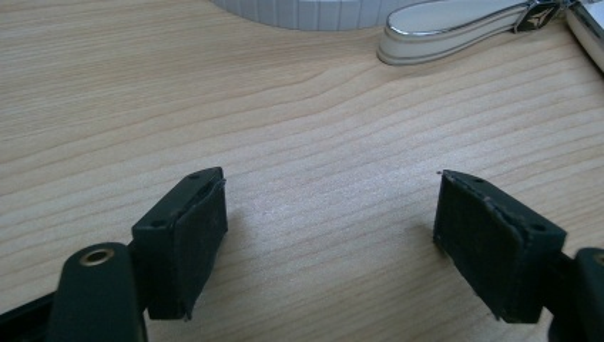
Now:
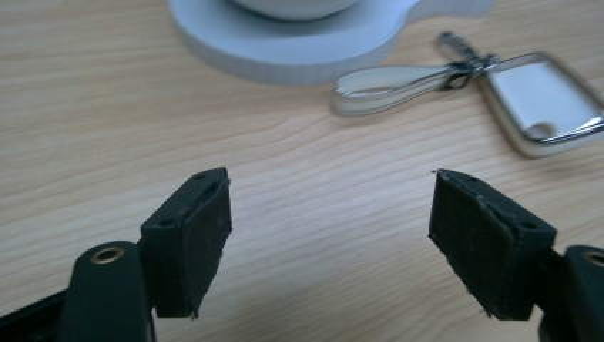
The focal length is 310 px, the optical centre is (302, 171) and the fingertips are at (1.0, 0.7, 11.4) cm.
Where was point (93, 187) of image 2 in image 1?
[93, 154]
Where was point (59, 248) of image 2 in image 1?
[54, 228]
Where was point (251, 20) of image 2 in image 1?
out of view
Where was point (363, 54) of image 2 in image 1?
out of view
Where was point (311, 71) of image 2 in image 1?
[352, 12]
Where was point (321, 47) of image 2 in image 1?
out of view
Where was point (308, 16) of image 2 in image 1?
out of view
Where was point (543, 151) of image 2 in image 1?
out of view
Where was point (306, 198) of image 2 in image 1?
[357, 164]
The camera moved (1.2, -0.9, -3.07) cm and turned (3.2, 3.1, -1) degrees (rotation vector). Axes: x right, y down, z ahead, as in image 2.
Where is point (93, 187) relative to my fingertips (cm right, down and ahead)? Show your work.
In image 1: (93, 154)
Lens distortion: small
Without the rotation = (93, 154) rotated by (-3.2, -3.1, 1) degrees = (68, 167)
Parallax in x = 68 - 93 = -25 px
Pixels from centre = 68 - 302 = -234 px
Depth = (focal length * move right - pixels from centre * move ahead) / parallax = (310 * 1.2 - (-234) * (-3.07)) / (-25) = (372 - 718.38) / (-25) = -346.38 / (-25) = 13.9 cm
Right of the camera = (x - centre x) * depth / focal length = (93 - 302) * 13.9 / 310 = -9.4 cm
Down from the camera = (y - centre y) * depth / focal length = (187 - 171) * 13.9 / 310 = 0.7 cm
Offset = (right, down, depth) - fingertips = (-9.4, 0.7, 13.9) - (1.0, 0.7, 11.4) = (-10.4, 0.0, 2.5) cm
Would closing now pinch that exact spot? no
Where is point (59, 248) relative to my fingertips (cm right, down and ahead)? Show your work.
In image 1: (54, 228)
Lens distortion: small
Without the rotation = (54, 228) rotated by (-3.2, -3.1, 1) degrees = (21, 244)
Parallax in x = 21 - 59 = -38 px
Pixels from centre = 21 - 302 = -281 px
Depth = (focal length * move right - pixels from centre * move ahead) / parallax = (310 * 1.2 - (-281) * (-3.07)) / (-38) = (372 - 862.67) / (-38) = -490.67 / (-38) = 12.9 cm
Right of the camera = (x - centre x) * depth / focal length = (59 - 302) * 12.9 / 310 = -10.1 cm
Down from the camera = (y - centre y) * depth / focal length = (248 - 171) * 12.9 / 310 = 3.2 cm
Offset = (right, down, depth) - fingertips = (-10.1, 3.2, 12.9) - (1.0, 0.7, 11.4) = (-11.1, 2.5, 1.5) cm
Would closing now pinch that exact spot? no
